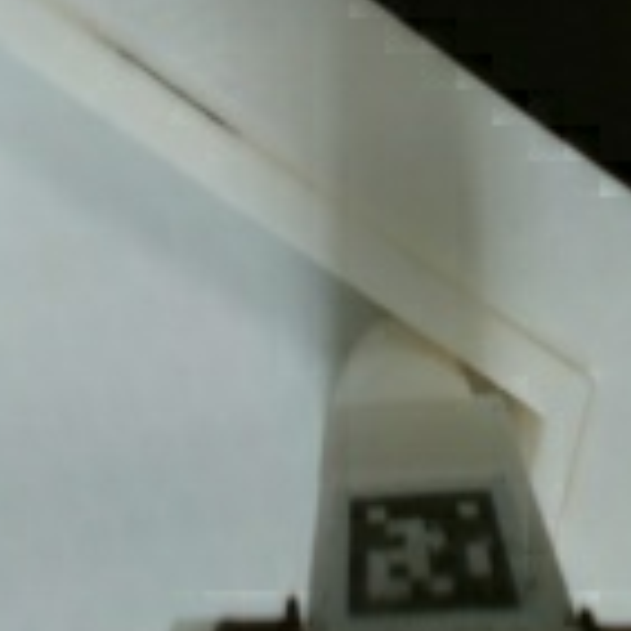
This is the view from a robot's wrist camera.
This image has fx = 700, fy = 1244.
Relative to the camera, point x=311, y=427 sits at a depth of 16 centimeters.
The real-world distance between point x=252, y=87 and point x=570, y=440 is approximately 7 centimeters.
Between point x=311, y=427 and point x=225, y=248, the distance is 3 centimeters.
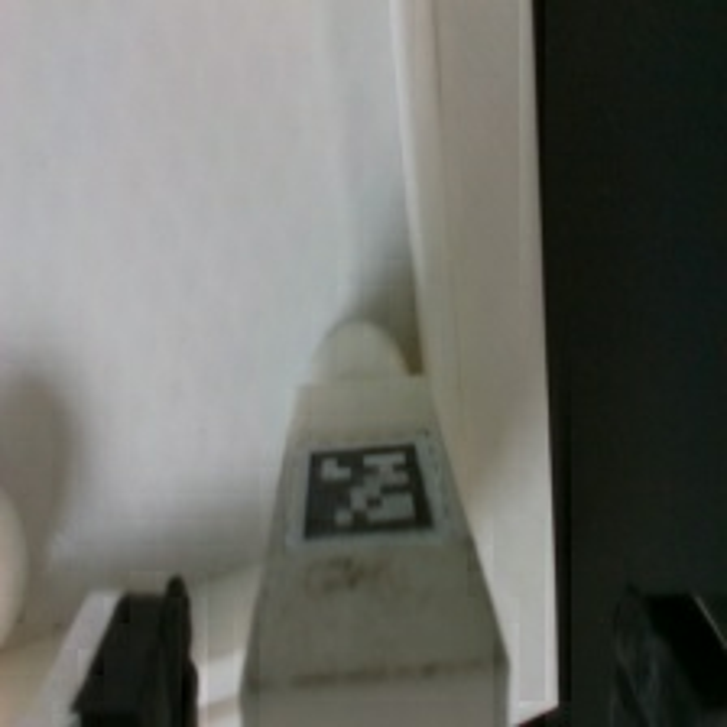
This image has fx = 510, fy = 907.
Relative to the camera, point x=309, y=274 sits at a depth of 14 centimeters.
The real-world distance between point x=339, y=66 and point x=86, y=258 is approximately 7 centimeters.
Between point x=709, y=137 and point x=309, y=274, the distance is 11 centimeters.
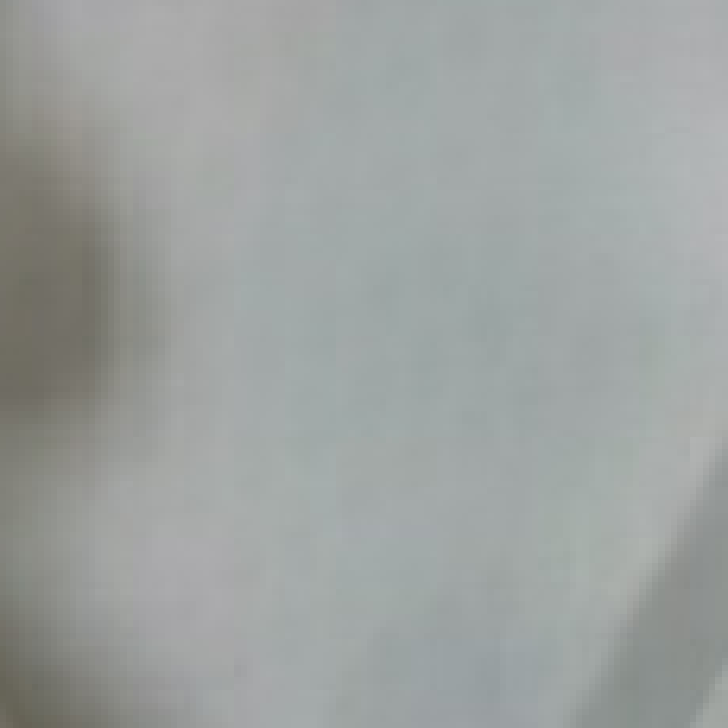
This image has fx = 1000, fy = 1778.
Relative to the camera, point x=718, y=655 sits at a depth of 17 centimeters.
The real-world distance between point x=427, y=364 and point x=718, y=655 is approximately 6 centimeters.
Between point x=414, y=699 and point x=237, y=15, the distance is 7 centimeters.
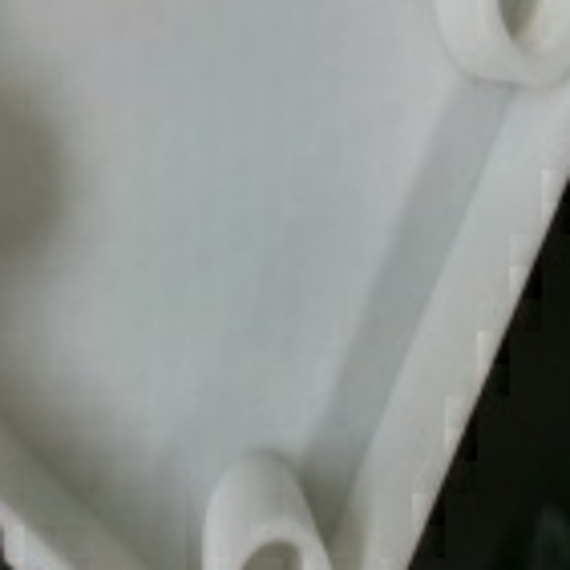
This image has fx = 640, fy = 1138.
Relative to the camera, point x=115, y=475 sits at a depth of 18 centimeters.
The real-world distance between point x=297, y=204 and point x=491, y=131 is approximately 6 centimeters.
Between point x=438, y=14 and point x=305, y=2, the distance is 4 centimeters.
